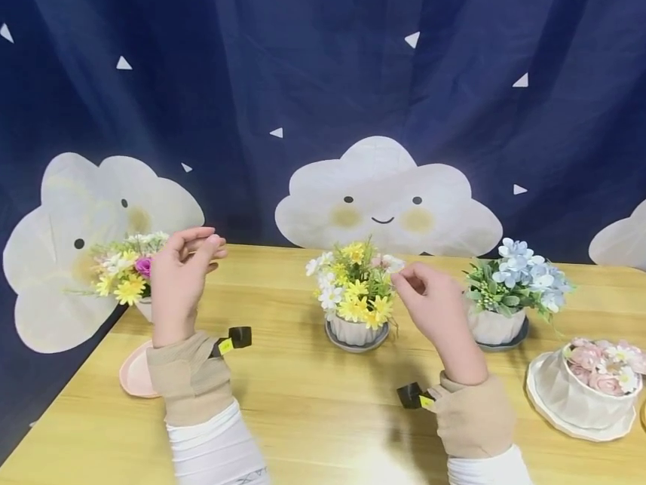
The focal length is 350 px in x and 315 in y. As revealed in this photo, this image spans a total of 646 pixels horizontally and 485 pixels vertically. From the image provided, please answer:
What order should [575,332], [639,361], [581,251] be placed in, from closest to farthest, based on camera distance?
[639,361], [575,332], [581,251]

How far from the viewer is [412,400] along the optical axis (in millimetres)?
383

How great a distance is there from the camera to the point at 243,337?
1.422 feet

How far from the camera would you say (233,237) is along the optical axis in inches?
32.78

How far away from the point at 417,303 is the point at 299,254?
45.1 centimetres

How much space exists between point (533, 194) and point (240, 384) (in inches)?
23.97

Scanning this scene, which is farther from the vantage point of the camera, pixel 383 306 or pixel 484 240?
pixel 484 240

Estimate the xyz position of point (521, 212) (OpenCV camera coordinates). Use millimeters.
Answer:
(373, -62, 634)

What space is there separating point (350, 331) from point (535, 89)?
0.492m

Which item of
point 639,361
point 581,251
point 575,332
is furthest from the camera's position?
point 581,251

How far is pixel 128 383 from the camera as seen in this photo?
1.804 feet

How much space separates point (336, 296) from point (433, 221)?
0.325 metres

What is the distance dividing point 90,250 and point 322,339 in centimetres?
41.0

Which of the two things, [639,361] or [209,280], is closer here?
[639,361]

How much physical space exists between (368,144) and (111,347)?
575mm

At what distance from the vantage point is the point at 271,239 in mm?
807

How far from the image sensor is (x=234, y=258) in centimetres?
82.2

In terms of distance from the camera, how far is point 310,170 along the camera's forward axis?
2.172 ft

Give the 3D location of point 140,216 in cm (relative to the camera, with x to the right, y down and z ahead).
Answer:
(-35.9, -5.7, 73.1)

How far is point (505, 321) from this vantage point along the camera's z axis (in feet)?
1.723

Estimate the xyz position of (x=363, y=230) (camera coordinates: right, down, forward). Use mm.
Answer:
(86, -28, 734)

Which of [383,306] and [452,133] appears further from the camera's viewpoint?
[452,133]

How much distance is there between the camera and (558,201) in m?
0.608
